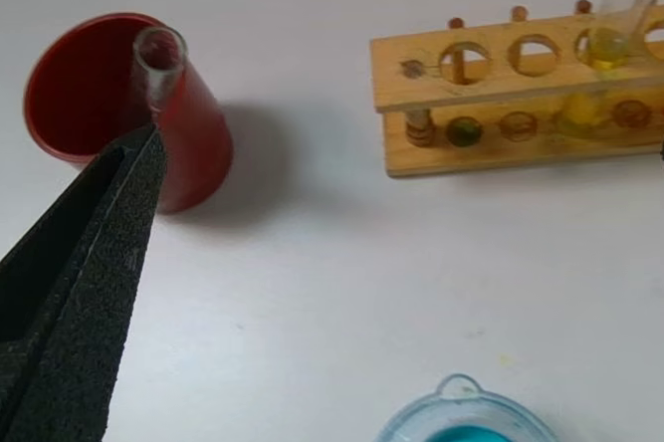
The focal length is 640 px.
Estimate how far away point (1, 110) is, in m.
0.426
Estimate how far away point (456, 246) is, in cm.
34.5
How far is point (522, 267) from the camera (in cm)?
33.5
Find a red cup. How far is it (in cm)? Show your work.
Pixel: (83, 101)
Endpoints: (42, 55), (232, 154)
Size in the image = sqrt((232 - 42)^2 + (154 - 55)^2) = 214 px
True size: about 11.0 cm
Distance from the camera = focal length * true size / size in the image = 640 * 11.0 / 214 = 32.9 cm
